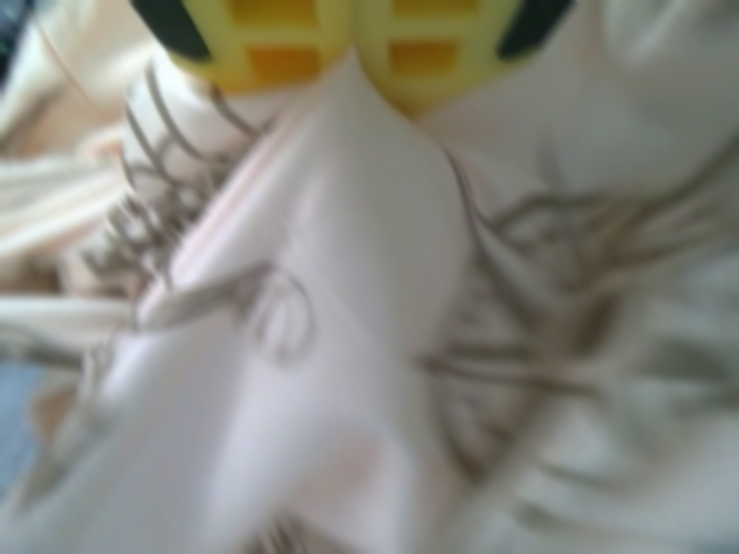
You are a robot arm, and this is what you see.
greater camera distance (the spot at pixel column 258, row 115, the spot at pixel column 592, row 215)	the spot at pixel column 592, row 215
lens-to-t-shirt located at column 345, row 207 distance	2.9 in
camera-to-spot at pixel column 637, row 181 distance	4.8 in
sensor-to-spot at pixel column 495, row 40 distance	2.3 in
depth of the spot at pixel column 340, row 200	2.9 in
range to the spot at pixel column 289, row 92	2.8 in
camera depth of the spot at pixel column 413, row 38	2.3 in
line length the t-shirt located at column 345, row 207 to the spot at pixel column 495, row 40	1.3 in
